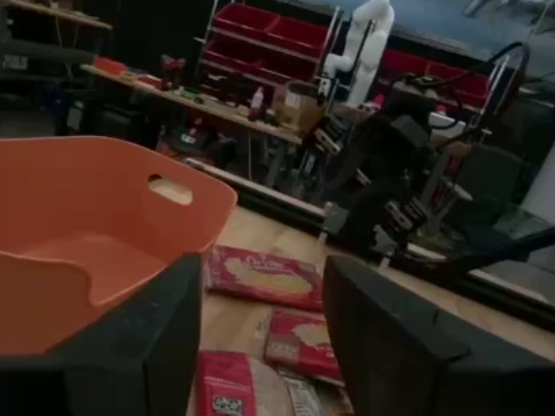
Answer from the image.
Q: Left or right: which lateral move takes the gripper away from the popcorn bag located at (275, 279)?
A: Left.
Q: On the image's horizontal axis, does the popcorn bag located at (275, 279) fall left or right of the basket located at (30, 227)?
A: Right.
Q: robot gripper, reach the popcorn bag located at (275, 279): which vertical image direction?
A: Down.
